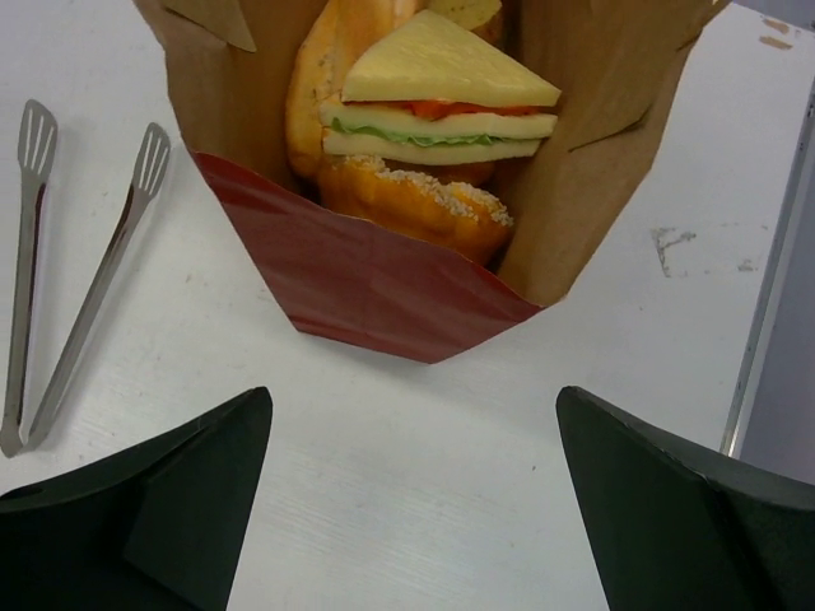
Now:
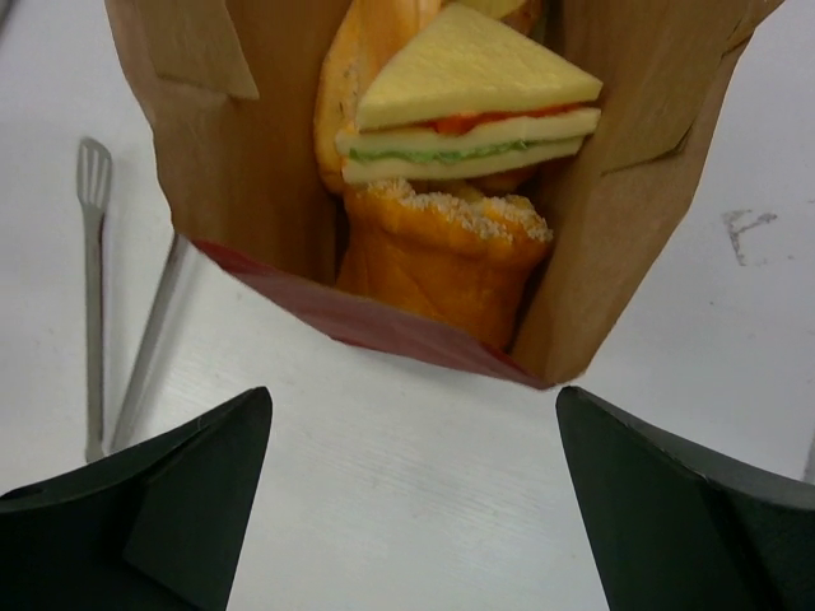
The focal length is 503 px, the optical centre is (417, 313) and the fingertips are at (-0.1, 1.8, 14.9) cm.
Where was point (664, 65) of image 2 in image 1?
[620, 65]
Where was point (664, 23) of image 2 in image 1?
[618, 36]
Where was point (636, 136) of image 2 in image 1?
[600, 118]
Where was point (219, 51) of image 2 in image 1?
[219, 1]
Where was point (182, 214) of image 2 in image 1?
[188, 135]
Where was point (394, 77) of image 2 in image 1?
[378, 57]
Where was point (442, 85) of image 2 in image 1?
[422, 71]
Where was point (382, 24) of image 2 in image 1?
[359, 21]
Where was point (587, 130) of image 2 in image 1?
[545, 133]
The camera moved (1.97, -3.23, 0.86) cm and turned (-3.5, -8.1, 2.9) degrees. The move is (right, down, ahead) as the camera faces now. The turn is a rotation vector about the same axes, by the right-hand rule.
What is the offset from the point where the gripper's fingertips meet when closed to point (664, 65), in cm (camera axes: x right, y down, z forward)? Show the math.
Match in image 1: (620, 65)
Lens distortion: small
Without the rotation = (620, 65) rotated by (3.5, 8.1, -2.9) degrees = (702, -7)
Disparity in y = -7 - 65 = -72 px
Pixels from centre = -7 - 313 = -320 px
Depth = (focal length * move down - pixels from centre * move ahead) / disparity = (503 * (-3.23) - (-320) * 0.86) / (-72) = (-1624.69 - (-275.2)) / (-72) = -1349.49 / (-72) = 18.7 cm
Right of the camera ≈ 9.3 cm
Down from the camera ≈ -9.3 cm
Offset = (right, down, depth) - fingertips = (9.3, -9.3, 18.7) - (-0.1, 1.8, 14.9) = (9.4, -11.1, 3.8) cm
Between the fingers? no
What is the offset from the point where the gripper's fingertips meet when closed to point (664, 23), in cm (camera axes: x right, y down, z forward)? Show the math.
Match in image 1: (618, 36)
Lens distortion: small
Without the rotation = (618, 36) rotated by (3.5, 8.1, -2.9) degrees = (699, -40)
Disparity in y = -40 - 23 = -63 px
Pixels from centre = -40 - 313 = -353 px
Depth = (focal length * move down - pixels from centre * move ahead) / disparity = (503 * (-3.23) - (-353) * 0.86) / (-63) = (-1624.69 - (-303.58)) / (-63) = -1321.11 / (-63) = 21.0 cm
Right of the camera ≈ 10.5 cm
Down from the camera ≈ -12.3 cm
Offset = (right, down, depth) - fingertips = (10.5, -12.3, 21.0) - (-0.1, 1.8, 14.9) = (10.6, -14.1, 6.1) cm
Between the fingers? no
